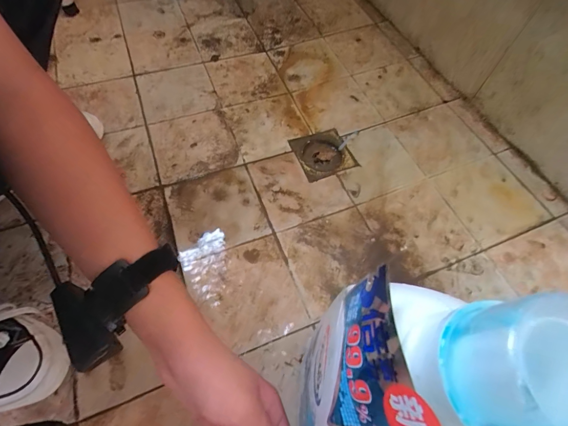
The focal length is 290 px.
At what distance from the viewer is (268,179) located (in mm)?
527

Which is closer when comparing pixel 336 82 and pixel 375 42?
pixel 336 82

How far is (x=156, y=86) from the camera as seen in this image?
24.12 inches

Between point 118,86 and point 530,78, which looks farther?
point 118,86

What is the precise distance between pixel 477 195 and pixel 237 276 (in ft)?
1.43

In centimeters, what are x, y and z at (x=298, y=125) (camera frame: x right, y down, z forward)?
(2.9, -17.4, 58.6)

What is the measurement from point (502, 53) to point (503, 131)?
137 millimetres

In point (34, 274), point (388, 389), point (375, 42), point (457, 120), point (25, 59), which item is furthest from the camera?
point (375, 42)

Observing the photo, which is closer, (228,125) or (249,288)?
(249,288)

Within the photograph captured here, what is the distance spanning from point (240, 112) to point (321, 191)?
237 mm

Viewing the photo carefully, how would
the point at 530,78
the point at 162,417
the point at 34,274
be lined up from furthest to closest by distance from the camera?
the point at 530,78, the point at 34,274, the point at 162,417

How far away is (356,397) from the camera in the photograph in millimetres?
148

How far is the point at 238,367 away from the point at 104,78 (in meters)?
0.66

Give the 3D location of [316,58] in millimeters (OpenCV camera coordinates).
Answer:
(75, -352, 672)

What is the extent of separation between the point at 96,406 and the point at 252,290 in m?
0.23

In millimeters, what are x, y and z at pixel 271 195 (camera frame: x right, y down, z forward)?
(-21, -31, 509)

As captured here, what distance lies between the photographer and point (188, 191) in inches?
19.83

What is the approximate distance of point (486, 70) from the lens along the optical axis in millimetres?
588

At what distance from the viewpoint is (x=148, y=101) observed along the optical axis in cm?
59.3

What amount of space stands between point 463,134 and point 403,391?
583mm

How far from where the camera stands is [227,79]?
0.63 metres

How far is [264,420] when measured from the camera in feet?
0.69

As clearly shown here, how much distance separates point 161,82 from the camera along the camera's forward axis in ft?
2.02
